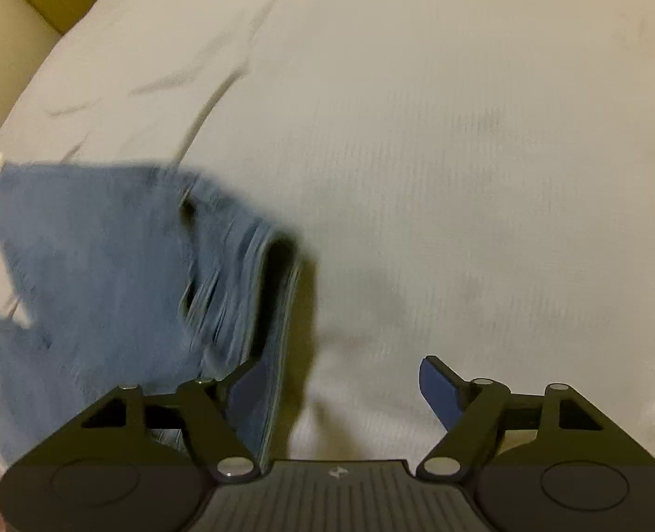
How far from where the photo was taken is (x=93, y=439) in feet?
0.180

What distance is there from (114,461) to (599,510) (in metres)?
0.087

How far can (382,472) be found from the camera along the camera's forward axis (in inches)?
2.11

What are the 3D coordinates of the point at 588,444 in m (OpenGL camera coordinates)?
(0.054, -0.036, -0.050)

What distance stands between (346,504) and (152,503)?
3.2 cm

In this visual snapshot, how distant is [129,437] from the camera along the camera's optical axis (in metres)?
0.059

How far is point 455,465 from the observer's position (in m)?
0.053

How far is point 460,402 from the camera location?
89mm

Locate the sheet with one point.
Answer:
(482,180)

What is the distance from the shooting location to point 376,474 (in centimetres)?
5.3

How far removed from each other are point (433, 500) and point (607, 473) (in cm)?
3.5

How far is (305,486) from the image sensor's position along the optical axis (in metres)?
0.051

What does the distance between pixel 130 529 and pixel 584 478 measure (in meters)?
0.077

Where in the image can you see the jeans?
[109, 273]

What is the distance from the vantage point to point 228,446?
6.2cm

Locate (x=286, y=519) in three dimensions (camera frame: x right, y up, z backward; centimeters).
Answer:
(-0.7, -3.8, -4.2)
